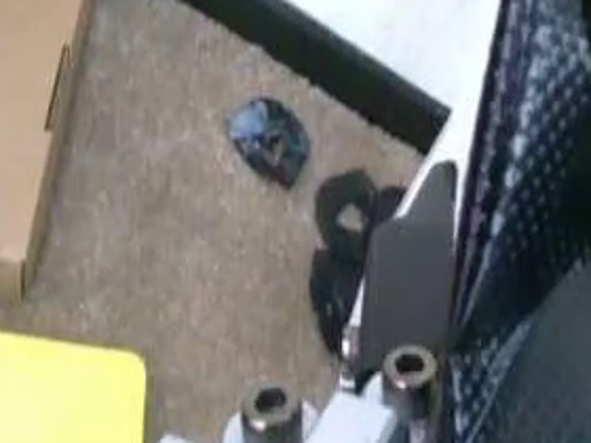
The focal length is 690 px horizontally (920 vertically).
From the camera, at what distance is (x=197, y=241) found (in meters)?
0.527

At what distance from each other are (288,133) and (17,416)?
25.3cm

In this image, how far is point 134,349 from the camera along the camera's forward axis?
1.603ft

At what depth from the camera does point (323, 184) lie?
0.578 m

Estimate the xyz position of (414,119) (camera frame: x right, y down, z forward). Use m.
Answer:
(0.107, -0.067, 0.593)

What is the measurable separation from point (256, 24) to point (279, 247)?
0.139m

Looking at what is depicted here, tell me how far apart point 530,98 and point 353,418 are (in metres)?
0.038

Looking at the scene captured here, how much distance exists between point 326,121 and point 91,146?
188mm

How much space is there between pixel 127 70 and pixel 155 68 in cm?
2.0

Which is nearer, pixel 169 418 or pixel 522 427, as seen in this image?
pixel 522 427

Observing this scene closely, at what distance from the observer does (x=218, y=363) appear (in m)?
0.505

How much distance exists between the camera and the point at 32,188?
0.440m

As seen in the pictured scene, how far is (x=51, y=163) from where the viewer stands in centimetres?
47.1

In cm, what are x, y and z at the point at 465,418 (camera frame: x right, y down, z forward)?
(2.2, 1.9, 8.5)

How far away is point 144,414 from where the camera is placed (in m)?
0.478

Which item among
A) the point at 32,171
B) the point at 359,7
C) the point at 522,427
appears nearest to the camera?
the point at 522,427

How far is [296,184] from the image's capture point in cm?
57.0

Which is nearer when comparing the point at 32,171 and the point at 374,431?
the point at 374,431

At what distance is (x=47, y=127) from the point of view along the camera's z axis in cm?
45.5

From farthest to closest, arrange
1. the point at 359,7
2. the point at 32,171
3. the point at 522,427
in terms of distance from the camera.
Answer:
the point at 359,7
the point at 32,171
the point at 522,427

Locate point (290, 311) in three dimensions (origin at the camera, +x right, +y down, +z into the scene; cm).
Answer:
(-0.1, 5.2, 53.6)

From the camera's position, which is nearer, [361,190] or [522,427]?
[522,427]

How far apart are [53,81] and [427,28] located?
26.7cm
